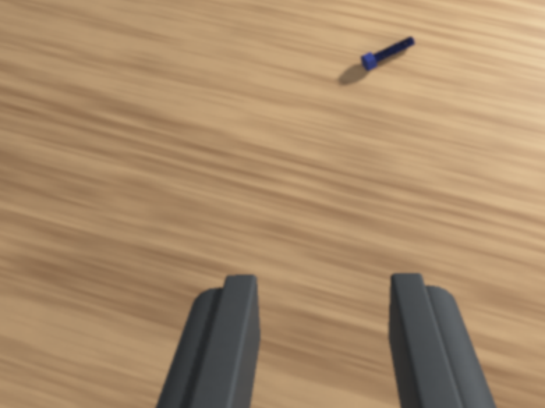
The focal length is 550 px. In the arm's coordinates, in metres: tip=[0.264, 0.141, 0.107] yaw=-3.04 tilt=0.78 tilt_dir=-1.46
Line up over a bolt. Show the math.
Bolt: pixel (385, 53)
Spot straight below the gripper: (330, 363)
Gap right in the image ≈ 0.035 m
Gap up in the image ≈ 0.166 m
Image right, in the arm's axes = (cos(yaw), sin(yaw)) = (cos(-3.04), sin(-3.04)) = (-0.995, -0.101)
Image up, in the arm's axes = (-sin(yaw), cos(yaw)) = (0.101, -0.995)
Move = gap right × image right + gap up × image up = 0.035 × (-0.995, -0.101) + 0.166 × (0.101, -0.995) = (-0.018, -0.169) m
Target = tip + move = (0.264, 0.141) + (-0.018, -0.169) = (0.246, -0.028) m
Length of the move = √((-0.018)² + (-0.169)²) = 0.170 m
Lined up to begin with (within 0.02 m)? 0.170 ≥ 0.02, so no
